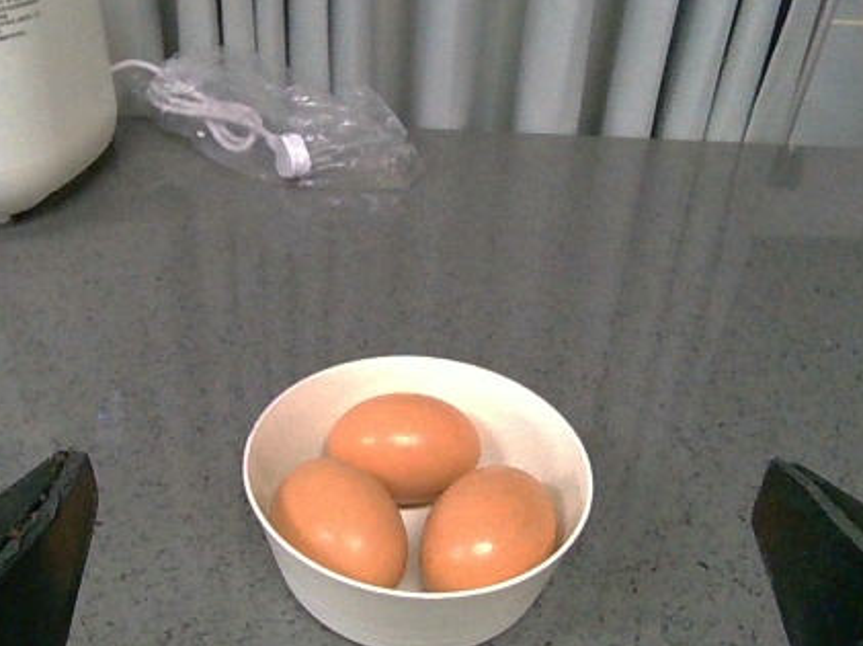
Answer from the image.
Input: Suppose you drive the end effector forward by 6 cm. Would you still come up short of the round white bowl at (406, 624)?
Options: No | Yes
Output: Yes
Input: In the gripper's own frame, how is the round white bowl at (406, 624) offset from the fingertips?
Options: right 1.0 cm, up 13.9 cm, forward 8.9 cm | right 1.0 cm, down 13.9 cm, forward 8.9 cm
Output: right 1.0 cm, down 13.9 cm, forward 8.9 cm
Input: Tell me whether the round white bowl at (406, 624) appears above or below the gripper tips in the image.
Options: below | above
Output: below
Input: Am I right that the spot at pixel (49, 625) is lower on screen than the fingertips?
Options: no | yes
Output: yes
